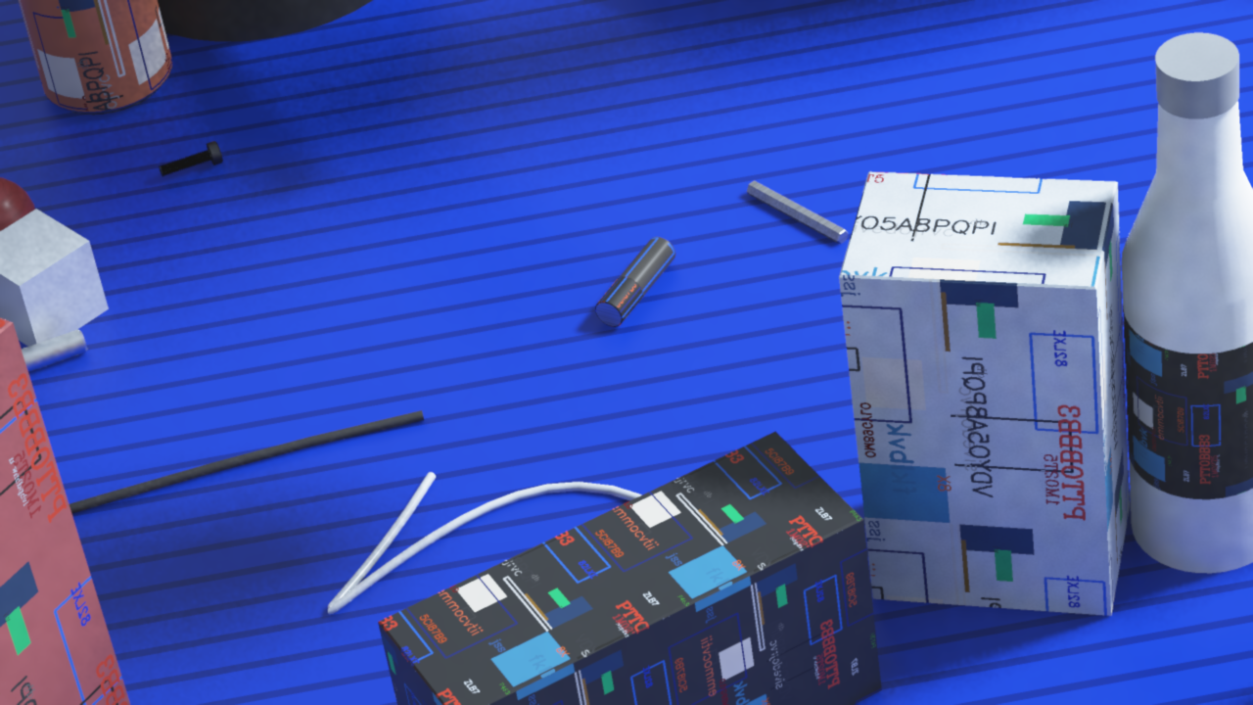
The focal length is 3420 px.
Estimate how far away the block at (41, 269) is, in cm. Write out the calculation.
Real size ~ 5.8 cm
Opposite edges: (26, 215), (60, 334)
Apparent size = sqrt((60 - 26)**2 + (334 - 215)**2) = 124 px
Distance from the camera = focal length * real size / apparent size = 3420 * 5.8 / 124 = 160.0 cm
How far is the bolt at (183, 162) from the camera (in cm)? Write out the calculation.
Real size ~ 3.0 cm
Opposite edges: (159, 171), (219, 151)
Apparent size = sqrt((219 - 159)**2 + (171 - 151)**2) = 63 px
Distance from the camera = focal length * real size / apparent size = 3420 * 3.0 / 63 = 162.9 cm
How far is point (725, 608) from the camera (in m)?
1.27
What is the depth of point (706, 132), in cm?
163.3
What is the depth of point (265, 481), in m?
1.48
